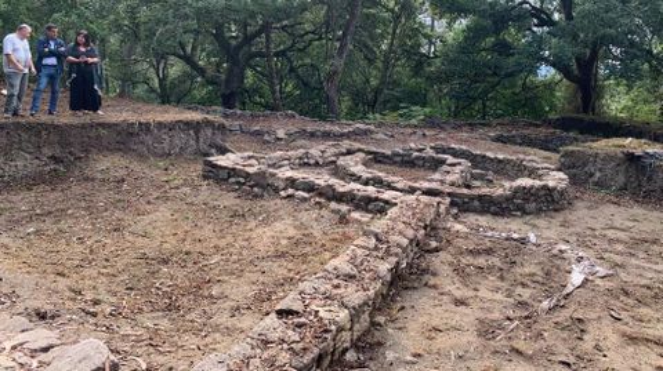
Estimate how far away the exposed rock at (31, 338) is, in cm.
420.7
